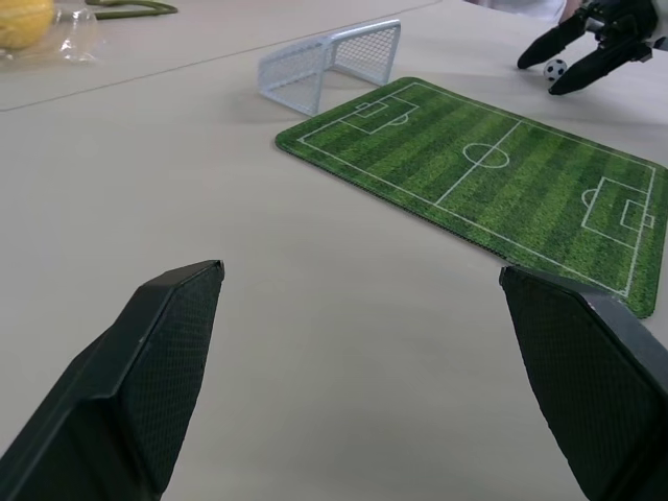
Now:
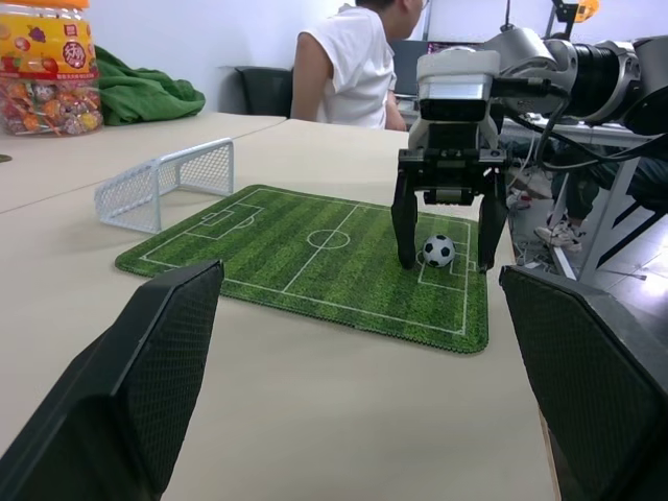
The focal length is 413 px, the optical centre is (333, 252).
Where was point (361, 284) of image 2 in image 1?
[517, 214]
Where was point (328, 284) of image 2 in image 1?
[482, 206]
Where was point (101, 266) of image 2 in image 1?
[262, 142]
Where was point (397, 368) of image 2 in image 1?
hidden
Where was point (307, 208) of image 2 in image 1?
[465, 114]
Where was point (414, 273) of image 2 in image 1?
[578, 215]
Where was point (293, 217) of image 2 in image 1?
[450, 123]
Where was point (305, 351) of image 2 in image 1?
[453, 272]
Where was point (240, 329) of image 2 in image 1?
[391, 234]
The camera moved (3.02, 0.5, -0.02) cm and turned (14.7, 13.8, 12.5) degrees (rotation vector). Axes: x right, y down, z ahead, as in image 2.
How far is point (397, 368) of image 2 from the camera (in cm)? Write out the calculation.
Match in image 1: hidden, so can't triangulate
Depth ≈ 19.0 cm
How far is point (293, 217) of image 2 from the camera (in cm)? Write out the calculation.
Match in image 1: (450, 123)
Lens distortion: small
Corrected for the turn = (450, 123) rotated by (-14.7, -13.8, -12.5) degrees = (328, 225)
Parallax in x = 328 - 293 = 35 px
Pixels from centre = 328 - 333 = -5 px
Depth = (focal length · move right - pixels from centre · move ahead) / parallax = (413 · 3.02 - (-5) · (-0.02)) / 35 = (1247.26 - 0.1) / 35 = 1247.16 / 35 = 35.6 cm
